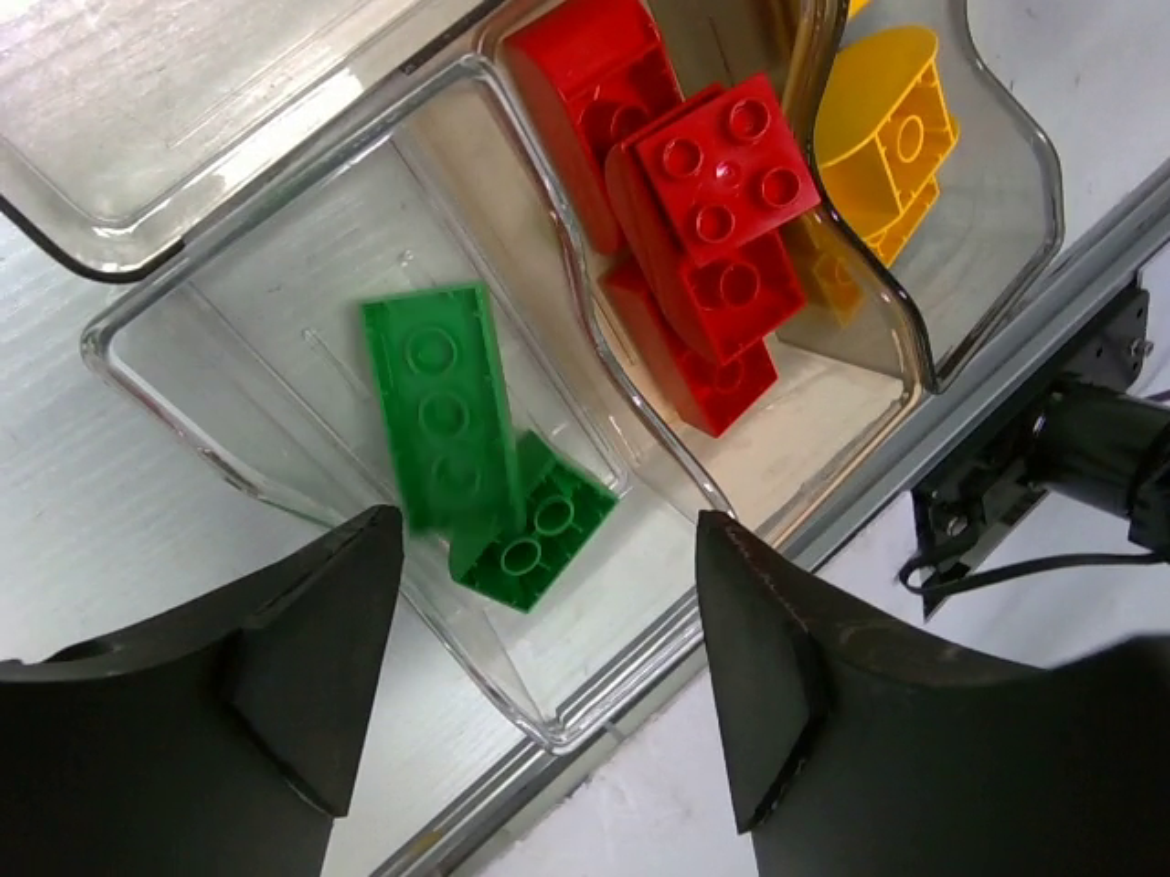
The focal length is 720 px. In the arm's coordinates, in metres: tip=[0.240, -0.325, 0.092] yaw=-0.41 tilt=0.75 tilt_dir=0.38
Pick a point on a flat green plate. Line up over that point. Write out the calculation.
Flat green plate: at (439, 412)
Going straight down, the gripper lands at: (451, 452)
Offset right in the picture ≈ -0.001 m
Offset up in the picture ≈ 0.010 m
Picture right, in the arm's axes = (cos(yaw), sin(yaw)) = (cos(-0.41), sin(-0.41)) = (0.917, -0.399)
Picture up, in the arm's axes = (-sin(yaw), cos(yaw)) = (0.399, 0.917)
Move = offset right × picture right + offset up × picture up = -0.001 × (0.917, -0.399) + 0.010 × (0.399, 0.917) = (0.003, 0.010) m
New position = tip + move = (0.240, -0.325) + (0.003, 0.010) = (0.243, -0.315) m
Length of the move = √(0.003² + 0.010²) = 0.010 m
Already lined up (within 0.02 m)? 0.010 < 0.02, so yes
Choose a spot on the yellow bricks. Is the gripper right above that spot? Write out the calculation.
Yellow bricks: at (887, 147)
Going straight down, the gripper lands at: (451, 452)
Offset right in the picture ≈ 0.133 m
Offset up in the picture ≈ 0.075 m
Picture right, in the arm's axes = (cos(yaw), sin(yaw)) = (cos(-0.41), sin(-0.41)) = (0.917, -0.399)
Picture up, in the arm's axes = (-sin(yaw), cos(yaw)) = (0.399, 0.917)
Move = offset right × picture right + offset up × picture up = 0.133 × (0.917, -0.399) + 0.075 × (0.399, 0.917) = (0.152, 0.016) m
New position = tip + move = (0.240, -0.325) + (0.152, 0.016) = (0.392, -0.309) m
Length of the move = √(0.152² + 0.016²) = 0.153 m
Lined up (within 0.02 m)? 0.153 ≥ 0.02, so no
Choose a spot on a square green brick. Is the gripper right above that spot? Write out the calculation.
Square green brick: at (538, 528)
Going straight down, the gripper lands at: (451, 452)
Offset right in the picture ≈ 0.026 m
Offset up in the picture ≈ -0.030 m
Picture right, in the arm's axes = (cos(yaw), sin(yaw)) = (cos(-0.41), sin(-0.41)) = (0.917, -0.399)
Picture up, in the arm's axes = (-sin(yaw), cos(yaw)) = (0.399, 0.917)
Move = offset right × picture right + offset up × picture up = 0.026 × (0.917, -0.399) + (-0.030) × (0.399, 0.917) = (0.012, -0.038) m
New position = tip + move = (0.240, -0.325) + (0.012, -0.038) = (0.252, -0.363) m
Length of the move = √(0.012² + (-0.038)²) = 0.040 m
Lined up (within 0.02 m)? 0.040 ≥ 0.02, so no
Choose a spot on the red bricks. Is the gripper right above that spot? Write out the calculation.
Red bricks: at (704, 218)
Going straight down, the gripper lands at: (451, 452)
Offset right in the picture ≈ 0.050 m
Offset up in the picture ≈ 0.059 m
Picture right, in the arm's axes = (cos(yaw), sin(yaw)) = (cos(-0.41), sin(-0.41)) = (0.917, -0.399)
Picture up, in the arm's axes = (-sin(yaw), cos(yaw)) = (0.399, 0.917)
Move = offset right × picture right + offset up × picture up = 0.050 × (0.917, -0.399) + 0.059 × (0.399, 0.917) = (0.069, 0.034) m
New position = tip + move = (0.240, -0.325) + (0.069, 0.034) = (0.309, -0.291) m
Length of the move = √(0.069² + 0.034²) = 0.077 m
Lined up (within 0.02 m)? 0.077 ≥ 0.02, so no
